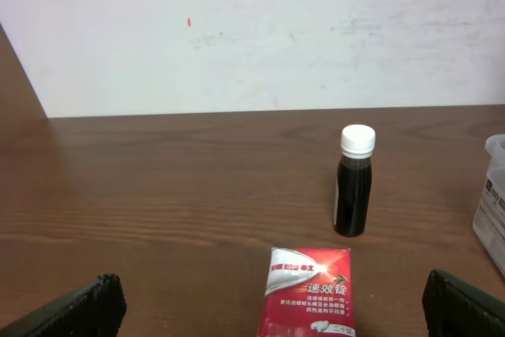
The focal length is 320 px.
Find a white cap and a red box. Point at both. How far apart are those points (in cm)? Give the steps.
White cap: at (357, 134), depth ~ 27.4 cm
Red box: at (307, 316), depth ~ 19.7 cm
Gap in the image plane ~ 13.4 cm
Depth gap = 27.4 - 19.7 = 7.7 cm
Distance = sqrt(gap in the image plane**2 + depth gap**2) = sqrt(13.4**2 + 7.7**2) = 15.5 cm
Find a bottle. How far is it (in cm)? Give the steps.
Location: (353, 188)
Opposite edges: (337, 179), (371, 182)
Size in the image = sqrt((371 - 337)**2 + (182 - 179)**2) = 34 px
Physical size ~ 3.2 cm
Distance = focal length * physical size / size in the image = 320 * 3.2 / 34 = 30.1 cm
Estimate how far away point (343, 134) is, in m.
0.28
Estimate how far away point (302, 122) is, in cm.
55.2
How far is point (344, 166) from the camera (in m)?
0.29
